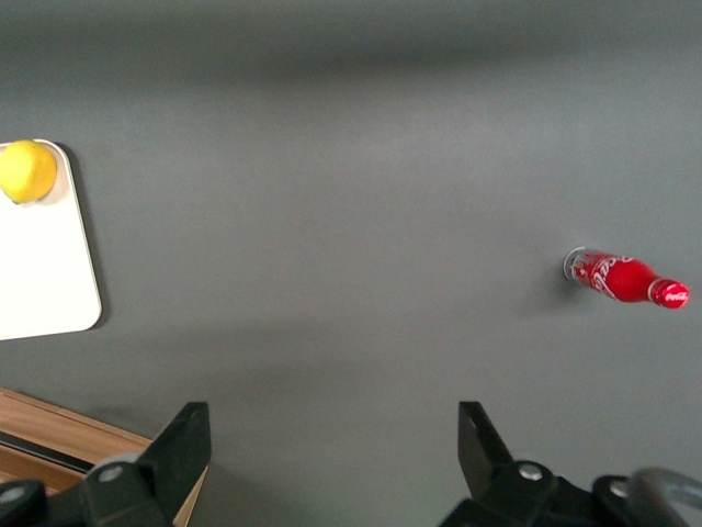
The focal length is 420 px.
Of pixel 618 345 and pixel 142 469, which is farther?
pixel 618 345

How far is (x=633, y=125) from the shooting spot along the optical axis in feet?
1.849

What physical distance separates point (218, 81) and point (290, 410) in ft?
1.538

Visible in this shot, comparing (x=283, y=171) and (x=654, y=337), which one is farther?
(x=654, y=337)

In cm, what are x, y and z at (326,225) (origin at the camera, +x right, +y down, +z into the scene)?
(-4.1, -5.3, 58.3)

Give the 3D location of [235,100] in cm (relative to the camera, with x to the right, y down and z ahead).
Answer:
(-16.0, -21.7, 55.7)

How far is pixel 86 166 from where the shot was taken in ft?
1.864

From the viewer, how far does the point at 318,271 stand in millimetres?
592

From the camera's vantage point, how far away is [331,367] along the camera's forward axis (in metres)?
0.614

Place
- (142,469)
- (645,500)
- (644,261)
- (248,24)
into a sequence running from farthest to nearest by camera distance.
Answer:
(644,261) → (248,24) → (142,469) → (645,500)

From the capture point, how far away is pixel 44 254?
23.06 inches

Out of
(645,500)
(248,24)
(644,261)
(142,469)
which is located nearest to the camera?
(645,500)

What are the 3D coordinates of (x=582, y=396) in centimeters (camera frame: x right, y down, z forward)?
(33.8, 19.8, 62.4)

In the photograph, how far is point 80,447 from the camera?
0.583 meters

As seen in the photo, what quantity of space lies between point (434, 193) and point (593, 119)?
0.234m

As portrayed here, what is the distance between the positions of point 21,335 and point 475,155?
0.691 metres

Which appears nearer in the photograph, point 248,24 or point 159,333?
point 248,24

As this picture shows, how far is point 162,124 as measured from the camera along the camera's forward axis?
56.1cm

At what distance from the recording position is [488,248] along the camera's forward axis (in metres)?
0.588

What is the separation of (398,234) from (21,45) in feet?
1.809

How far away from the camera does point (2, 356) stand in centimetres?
60.8

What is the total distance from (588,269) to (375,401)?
34.2 centimetres

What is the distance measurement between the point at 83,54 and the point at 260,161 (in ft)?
0.871
